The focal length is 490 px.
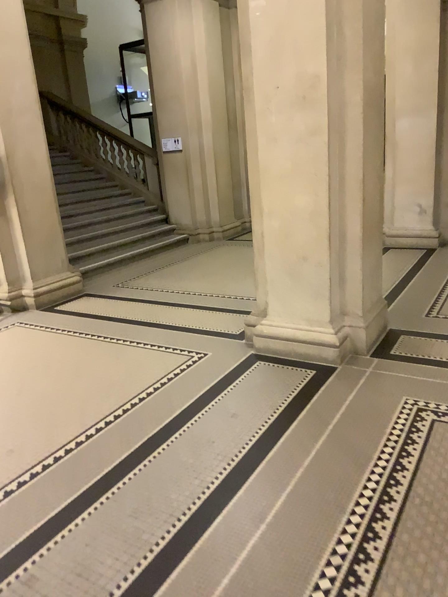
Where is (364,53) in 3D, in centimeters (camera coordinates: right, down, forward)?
(92, -156, 324)

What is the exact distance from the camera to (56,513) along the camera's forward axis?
2.32 meters

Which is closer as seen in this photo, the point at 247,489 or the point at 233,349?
the point at 247,489

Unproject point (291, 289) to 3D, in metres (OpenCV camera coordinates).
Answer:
(0.52, -0.02, 3.74)

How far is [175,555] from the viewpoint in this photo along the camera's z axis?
2.03 meters

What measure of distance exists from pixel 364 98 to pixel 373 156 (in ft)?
1.59

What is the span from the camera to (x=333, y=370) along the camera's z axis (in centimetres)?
353

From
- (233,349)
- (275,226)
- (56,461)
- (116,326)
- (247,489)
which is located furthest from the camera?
(116,326)

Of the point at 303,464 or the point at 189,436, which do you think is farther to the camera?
the point at 189,436

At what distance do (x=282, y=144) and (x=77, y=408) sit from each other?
7.50 feet

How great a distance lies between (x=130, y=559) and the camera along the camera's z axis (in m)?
2.02

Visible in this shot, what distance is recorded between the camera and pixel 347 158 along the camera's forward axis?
346 cm

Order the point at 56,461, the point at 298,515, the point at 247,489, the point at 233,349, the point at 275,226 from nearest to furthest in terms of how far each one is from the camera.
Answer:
the point at 298,515
the point at 247,489
the point at 56,461
the point at 275,226
the point at 233,349

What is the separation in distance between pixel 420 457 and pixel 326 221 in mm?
1724

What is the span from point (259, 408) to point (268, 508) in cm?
91

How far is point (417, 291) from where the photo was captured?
488 centimetres

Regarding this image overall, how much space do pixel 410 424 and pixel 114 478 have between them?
1.65 m

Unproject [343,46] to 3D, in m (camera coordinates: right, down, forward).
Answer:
(0.78, -1.60, 3.22)

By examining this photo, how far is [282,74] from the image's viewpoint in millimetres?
3326

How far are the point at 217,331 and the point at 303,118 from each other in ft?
6.66

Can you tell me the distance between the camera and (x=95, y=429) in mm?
3035

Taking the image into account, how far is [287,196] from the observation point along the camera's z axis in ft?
11.6

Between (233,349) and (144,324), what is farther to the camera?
(144,324)
